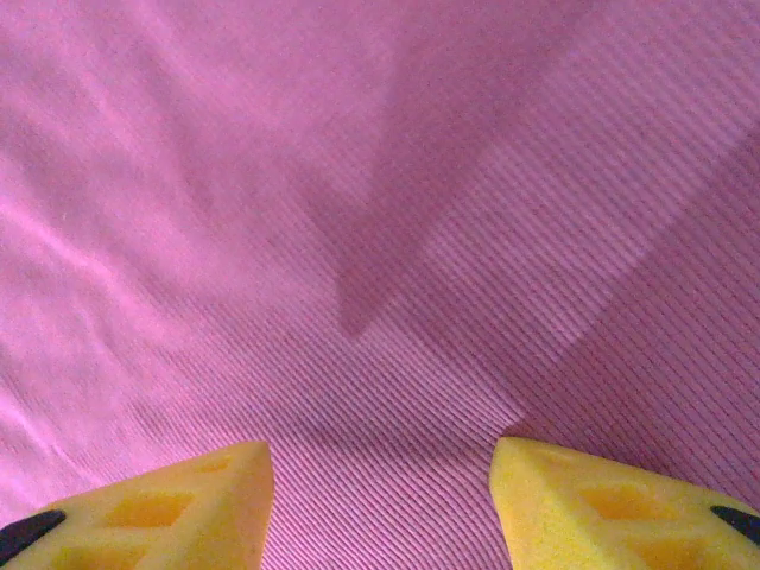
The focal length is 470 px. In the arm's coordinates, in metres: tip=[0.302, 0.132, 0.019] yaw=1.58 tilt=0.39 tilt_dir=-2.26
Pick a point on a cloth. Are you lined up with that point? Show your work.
Cloth: pixel (375, 238)
Spot straight below the gripper: (395, 444)
Error right in the picture ≈ -0.003 m
Error up in the picture ≈ 0.045 m
Picture right, in the arm's axes = (cos(yaw), sin(yaw)) = (cos(1.58), sin(1.58)) = (-0.009, 1.000)
Picture up, in the arm's axes = (-sin(yaw), cos(yaw)) = (-1.000, -0.009)
Move = error right × picture right + error up × picture up = -0.003 × (-0.009, 1.000) + 0.045 × (-1.000, -0.009) = (-0.045, -0.003) m
New position = tip + move = (0.302, 0.132) + (-0.045, -0.003) = (0.257, 0.129) m
Length of the move = √((-0.045)² + (-0.003)²) = 0.045 m
Lined up (within 0.02 m)? 0.045 ≥ 0.02, so no
